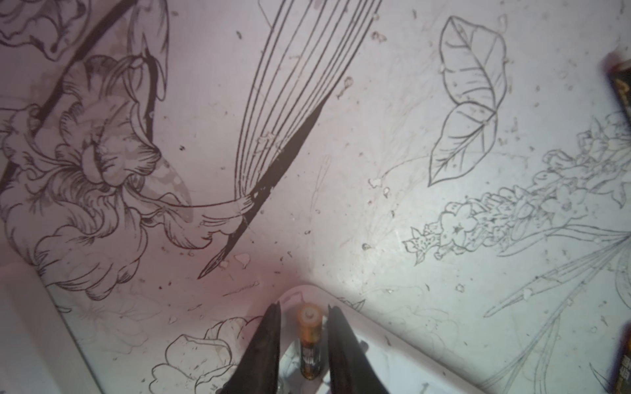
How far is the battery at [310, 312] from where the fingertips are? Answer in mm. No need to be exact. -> Around 8 millimeters.
